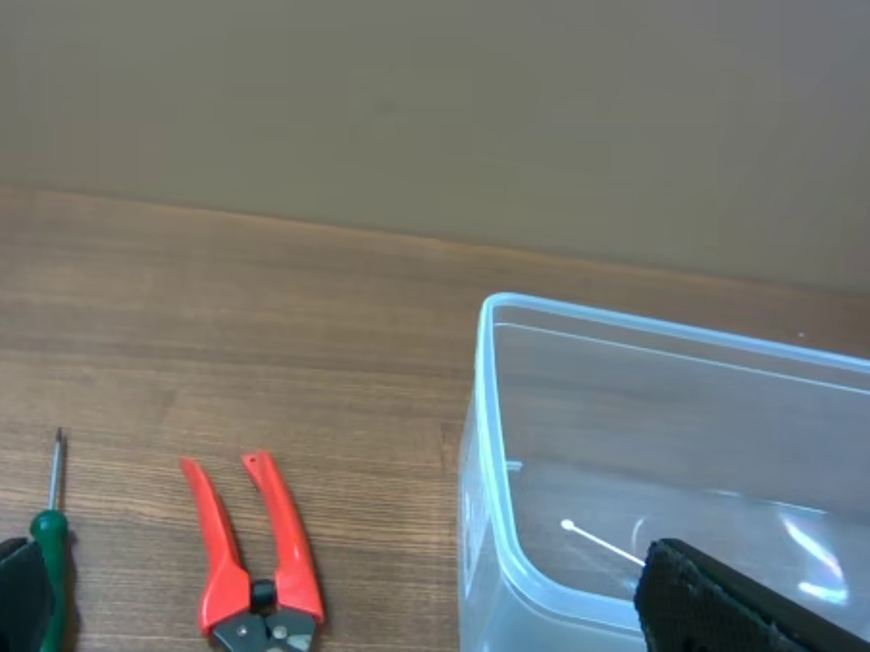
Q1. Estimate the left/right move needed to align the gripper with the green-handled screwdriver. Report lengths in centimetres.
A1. I'd say 13.2 centimeters to the left.

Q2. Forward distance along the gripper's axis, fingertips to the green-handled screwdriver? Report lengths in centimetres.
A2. About 14.0 centimeters, forward only.

